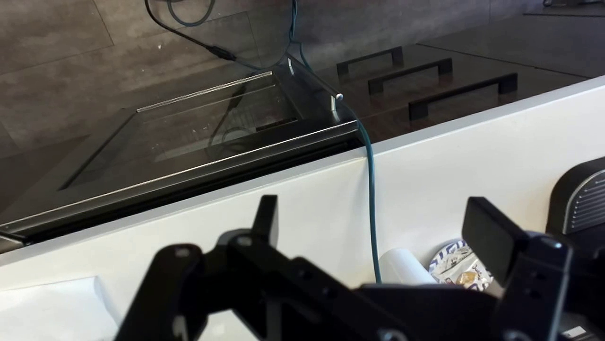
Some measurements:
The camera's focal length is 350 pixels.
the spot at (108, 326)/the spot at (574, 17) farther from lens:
the spot at (574, 17)
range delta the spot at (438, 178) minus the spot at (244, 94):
-37.8 centimetres
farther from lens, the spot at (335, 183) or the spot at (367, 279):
the spot at (367, 279)
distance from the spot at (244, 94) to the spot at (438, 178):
58.7 centimetres
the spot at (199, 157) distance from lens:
59.3 centimetres
